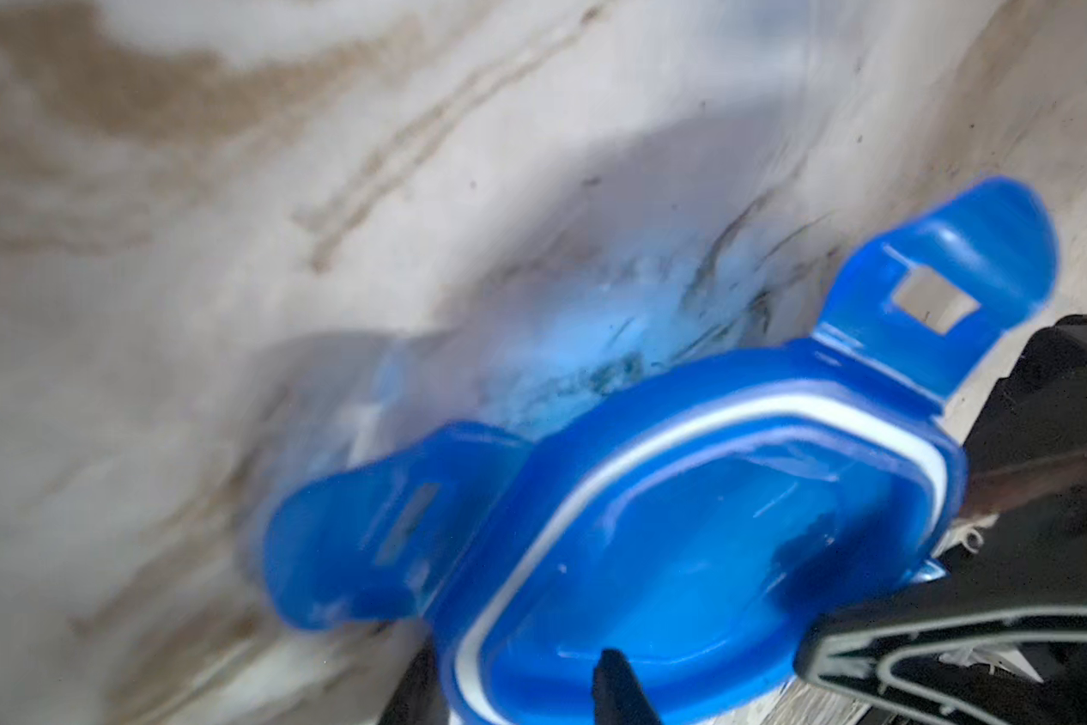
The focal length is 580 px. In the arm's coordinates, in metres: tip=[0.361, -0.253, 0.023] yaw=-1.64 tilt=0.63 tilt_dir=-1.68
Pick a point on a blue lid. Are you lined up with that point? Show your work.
Blue lid: at (748, 494)
Going straight down, the gripper lands at: (525, 679)
Offset right in the picture ≈ 0.034 m
Offset up in the picture ≈ 0.028 m
Picture right, in the arm's axes = (cos(yaw), sin(yaw)) = (cos(-1.64), sin(-1.64)) = (-0.069, -0.998)
Picture up, in the arm's axes = (-sin(yaw), cos(yaw)) = (0.998, -0.069)
Move = offset right × picture right + offset up × picture up = 0.034 × (-0.069, -0.998) + 0.028 × (0.998, -0.069) = (0.026, -0.036) m
Target = tip + move = (0.361, -0.253) + (0.026, -0.036) = (0.387, -0.289) m
Length of the move = √(0.026² + (-0.036)²) = 0.044 m
Lined up (within 0.02 m)? 0.044 ≥ 0.02, so no
